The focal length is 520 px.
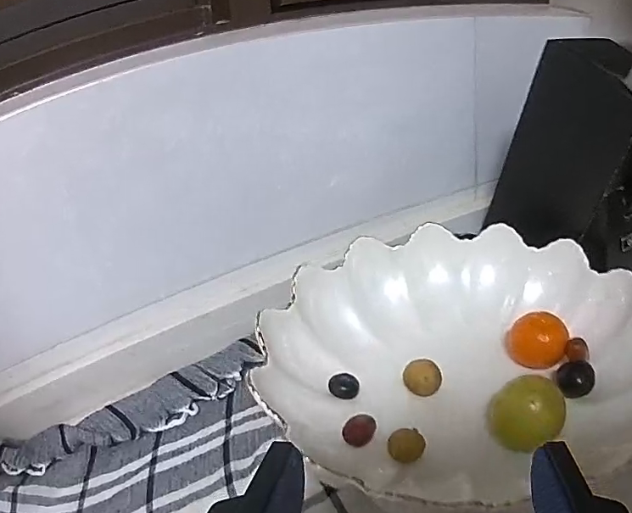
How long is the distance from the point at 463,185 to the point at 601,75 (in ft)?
0.72

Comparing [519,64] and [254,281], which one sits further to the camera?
[519,64]

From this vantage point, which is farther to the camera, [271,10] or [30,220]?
[271,10]

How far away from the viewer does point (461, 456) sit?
302 millimetres

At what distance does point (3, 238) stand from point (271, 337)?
0.22 meters

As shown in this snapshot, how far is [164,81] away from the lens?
360mm

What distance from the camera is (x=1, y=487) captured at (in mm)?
320

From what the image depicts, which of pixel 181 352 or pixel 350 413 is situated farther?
pixel 181 352

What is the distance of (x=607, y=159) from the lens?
344 mm

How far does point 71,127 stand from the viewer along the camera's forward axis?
0.34 metres

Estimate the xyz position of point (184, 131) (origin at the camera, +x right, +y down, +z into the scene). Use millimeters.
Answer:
(-102, -95, 383)

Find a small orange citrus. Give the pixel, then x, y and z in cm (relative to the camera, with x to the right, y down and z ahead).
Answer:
(538, 338), at (15.9, 5.8, 34.7)

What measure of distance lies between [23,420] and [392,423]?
307 millimetres

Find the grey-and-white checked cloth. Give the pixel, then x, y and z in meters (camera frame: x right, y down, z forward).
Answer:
[67,506], at (-0.192, 0.172, 0.321)

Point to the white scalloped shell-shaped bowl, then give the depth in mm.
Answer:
[338,327], 407 mm

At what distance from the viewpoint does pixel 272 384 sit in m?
0.32

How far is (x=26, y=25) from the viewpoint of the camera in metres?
0.41

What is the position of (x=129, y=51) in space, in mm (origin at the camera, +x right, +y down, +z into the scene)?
(-158, -168, 387)

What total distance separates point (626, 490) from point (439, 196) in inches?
13.48

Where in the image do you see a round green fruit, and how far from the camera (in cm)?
(526,412), 28.2 cm

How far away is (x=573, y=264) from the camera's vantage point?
0.39m
